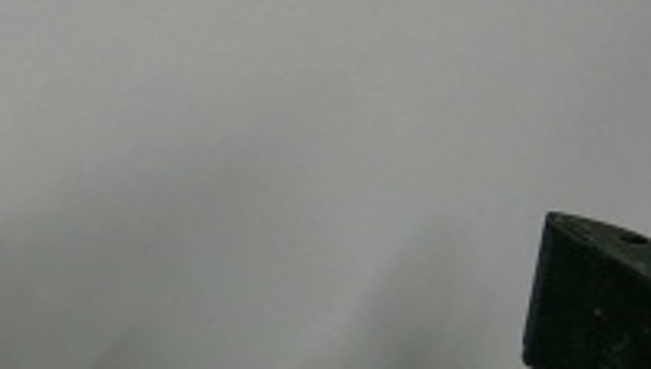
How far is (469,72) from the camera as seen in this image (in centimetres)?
18.5

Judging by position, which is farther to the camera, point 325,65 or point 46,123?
point 325,65

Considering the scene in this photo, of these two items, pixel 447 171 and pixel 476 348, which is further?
pixel 447 171

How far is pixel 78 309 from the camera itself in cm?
13.0

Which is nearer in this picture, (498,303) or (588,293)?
(588,293)

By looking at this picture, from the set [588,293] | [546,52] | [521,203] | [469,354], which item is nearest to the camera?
[588,293]

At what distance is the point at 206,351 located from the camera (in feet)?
0.431

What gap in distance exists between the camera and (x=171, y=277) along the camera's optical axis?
5.43 inches

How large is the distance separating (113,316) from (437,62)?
104 millimetres

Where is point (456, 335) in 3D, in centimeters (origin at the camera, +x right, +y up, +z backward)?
(2.5, -3.0, -14.4)

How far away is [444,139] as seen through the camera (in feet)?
0.562

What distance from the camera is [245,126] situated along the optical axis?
0.162 meters

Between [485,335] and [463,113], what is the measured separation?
56 mm

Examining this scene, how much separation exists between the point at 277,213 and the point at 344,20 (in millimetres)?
62

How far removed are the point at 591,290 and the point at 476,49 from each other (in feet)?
0.389

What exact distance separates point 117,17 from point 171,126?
3.8 centimetres

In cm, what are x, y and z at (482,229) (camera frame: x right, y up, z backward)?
(3.3, -1.0, -15.9)

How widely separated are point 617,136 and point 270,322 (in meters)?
0.099

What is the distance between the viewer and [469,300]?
0.489 feet

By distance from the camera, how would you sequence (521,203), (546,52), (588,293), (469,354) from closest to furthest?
1. (588,293)
2. (469,354)
3. (521,203)
4. (546,52)

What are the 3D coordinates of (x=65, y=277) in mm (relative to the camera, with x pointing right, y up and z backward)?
(-52, -19, -133)

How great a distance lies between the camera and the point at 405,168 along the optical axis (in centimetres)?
16.4

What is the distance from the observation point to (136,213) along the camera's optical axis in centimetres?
14.4
